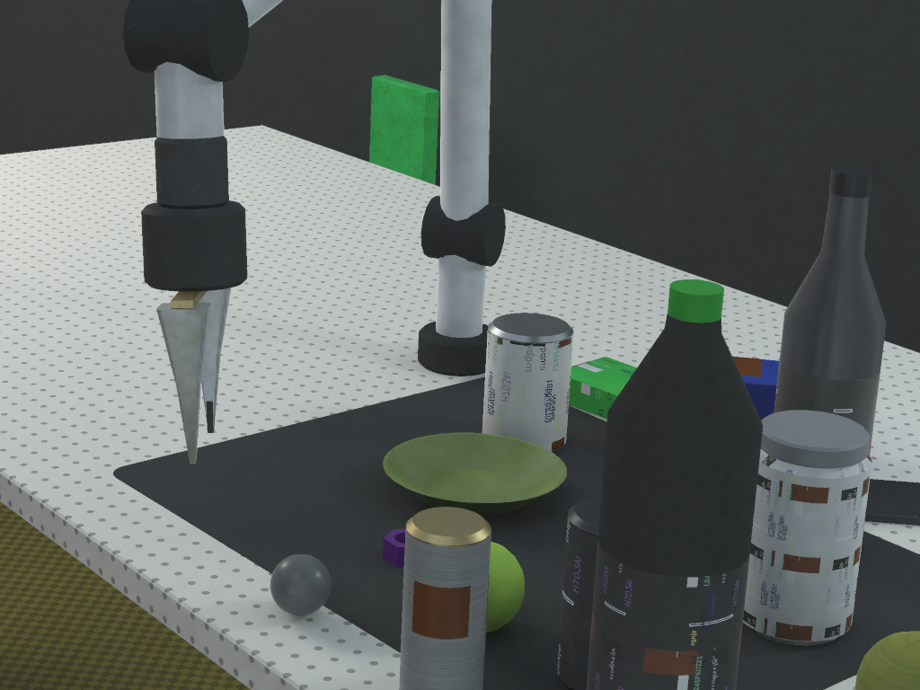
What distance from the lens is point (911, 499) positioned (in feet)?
5.09

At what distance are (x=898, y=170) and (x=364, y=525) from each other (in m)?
3.00

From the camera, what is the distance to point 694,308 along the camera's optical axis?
1030mm

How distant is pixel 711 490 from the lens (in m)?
1.03

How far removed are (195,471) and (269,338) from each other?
0.36m

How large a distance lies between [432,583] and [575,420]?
0.59m

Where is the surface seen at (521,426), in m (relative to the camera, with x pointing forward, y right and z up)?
(1.610, 0.053, -0.070)

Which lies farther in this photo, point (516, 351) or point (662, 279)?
point (662, 279)

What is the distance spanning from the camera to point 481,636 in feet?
3.84

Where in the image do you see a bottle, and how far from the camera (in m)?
[676, 510], 1.037 m

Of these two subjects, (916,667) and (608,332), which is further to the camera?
(608,332)

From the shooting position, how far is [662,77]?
13.870 feet

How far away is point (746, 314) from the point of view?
2047mm

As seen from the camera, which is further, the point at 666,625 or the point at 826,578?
the point at 826,578

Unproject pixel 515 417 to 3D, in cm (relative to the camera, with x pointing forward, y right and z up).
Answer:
(160.9, 4.7, -6.2)

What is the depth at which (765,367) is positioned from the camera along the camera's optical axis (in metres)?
1.64

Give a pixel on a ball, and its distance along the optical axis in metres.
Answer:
(300, 584), 1.298 metres

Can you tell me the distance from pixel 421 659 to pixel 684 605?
19.1 centimetres

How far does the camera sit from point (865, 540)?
1489mm
